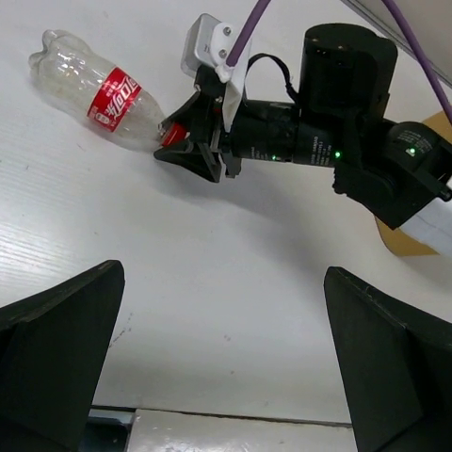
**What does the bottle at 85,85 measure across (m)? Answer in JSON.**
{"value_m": 0.061}

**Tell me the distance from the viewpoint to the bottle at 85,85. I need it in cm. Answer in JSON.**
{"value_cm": 36.0}

